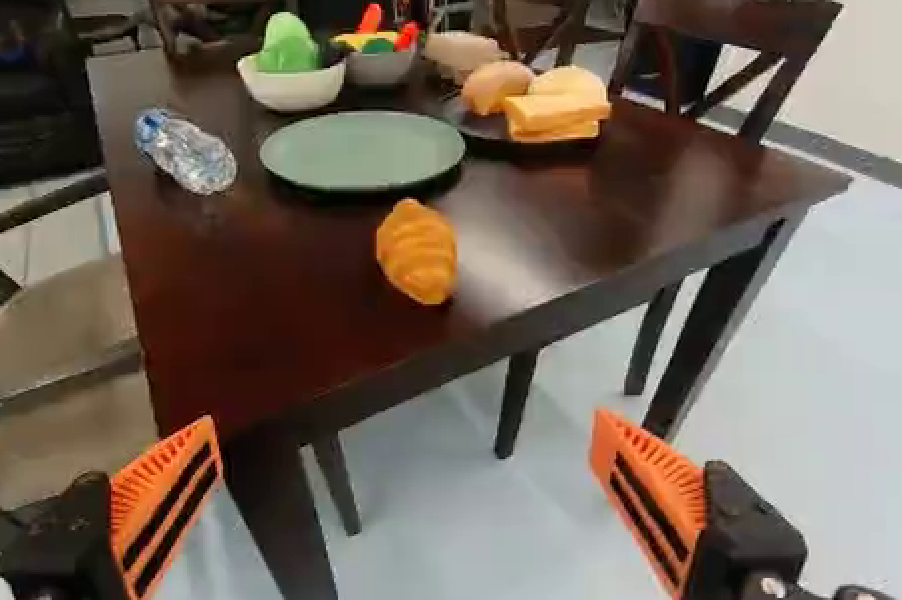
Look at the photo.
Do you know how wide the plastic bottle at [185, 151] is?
Around 6.3 centimetres across.

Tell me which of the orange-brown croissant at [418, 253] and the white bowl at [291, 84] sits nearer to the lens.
The orange-brown croissant is the nearer one.

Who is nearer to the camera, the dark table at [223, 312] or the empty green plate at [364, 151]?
The dark table is closer.

